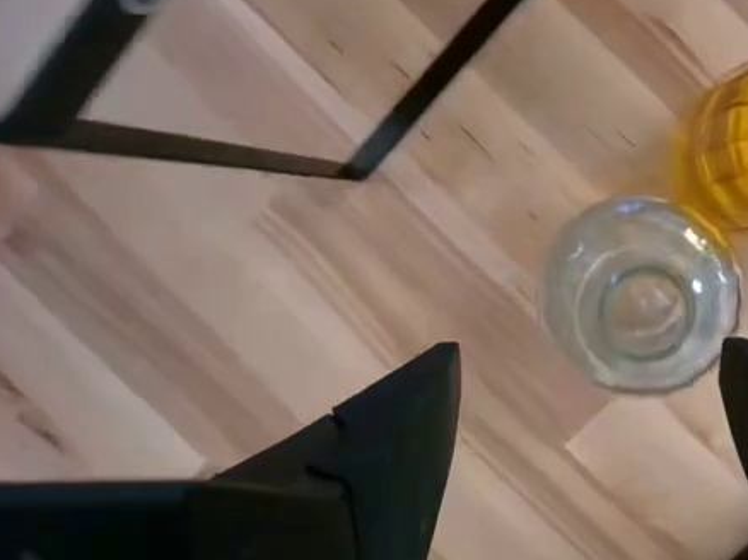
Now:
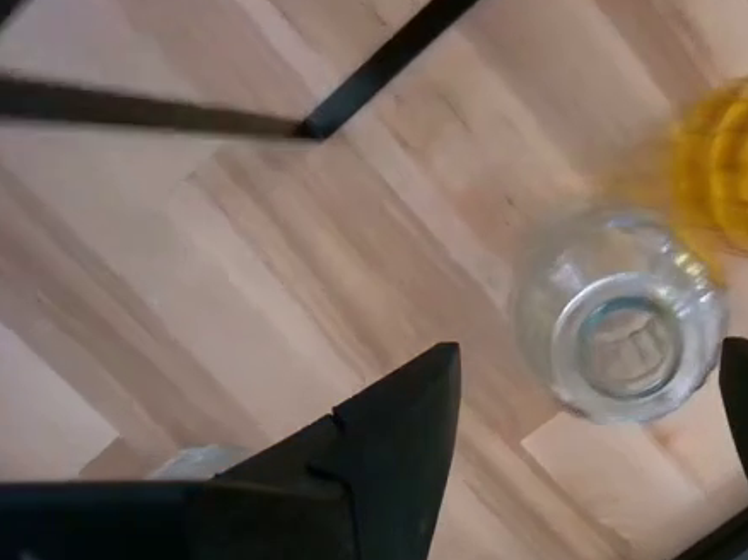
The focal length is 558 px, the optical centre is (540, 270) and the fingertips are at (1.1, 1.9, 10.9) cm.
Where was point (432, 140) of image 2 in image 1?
[459, 171]
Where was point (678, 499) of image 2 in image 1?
[726, 496]
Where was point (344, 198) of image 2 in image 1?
[386, 230]
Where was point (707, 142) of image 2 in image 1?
[697, 132]
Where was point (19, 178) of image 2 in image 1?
[114, 235]
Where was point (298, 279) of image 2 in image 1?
[352, 309]
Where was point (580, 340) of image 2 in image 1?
[600, 311]
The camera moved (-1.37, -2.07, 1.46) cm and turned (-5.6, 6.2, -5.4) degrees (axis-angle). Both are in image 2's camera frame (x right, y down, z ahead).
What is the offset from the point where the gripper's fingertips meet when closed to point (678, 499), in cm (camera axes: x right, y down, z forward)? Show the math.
Same point in image 1: (726, 496)
Lens distortion: small
Corrected for the turn = (726, 496) rotated by (5.6, -6.2, 5.4) degrees = (638, 442)
Parallax in y = 442 - 499 = -57 px
Pixels from centre = 442 - 270 = 172 px
Depth = (focal length · move down - pixels from centre · move ahead) / parallax = (558 · (-2.07) - 172 · 1.46) / (-57) = (-1155.06 - 251.12) / (-57) = -1406.18 / (-57) = 24.7 cm
Right of the camera = (x - centre x) · depth / focal length = (678 - 540) · 24.7 / 558 = 6.1 cm
Down from the camera = (y - centre y) · depth / focal length = (499 - 270) · 24.7 / 558 = 10.1 cm
Offset = (right, down, depth) - fingertips = (6.1, 10.1, 24.7) - (1.1, 1.9, 10.9) = (5.0, 8.2, 13.8) cm
Between the fingers? no
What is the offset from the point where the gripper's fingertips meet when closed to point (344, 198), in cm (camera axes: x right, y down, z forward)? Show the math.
Same point in image 1: (386, 230)
Lens distortion: small
Corrected for the turn = (386, 230) rotated by (5.6, -6.2, 5.4) degrees = (324, 154)
Parallax in y = 154 - 198 = -44 px
Pixels from centre = 154 - 270 = -116 px
Depth = (focal length · move down - pixels from centre · move ahead) / parallax = (558 · (-2.07) - (-116) · 1.46) / (-44) = (-1155.06 - (-169.36)) / (-44) = -985.7 / (-44) = 22.4 cm
Right of the camera = (x - centre x) · depth / focal length = (344 - 540) · 22.4 / 558 = -7.9 cm
Down from the camera = (y - centre y) · depth / focal length = (198 - 270) · 22.4 / 558 = -2.9 cm
Offset = (right, down, depth) - fingertips = (-7.9, -2.9, 22.4) - (1.1, 1.9, 10.9) = (-9.0, -4.8, 11.5) cm
Between the fingers? no
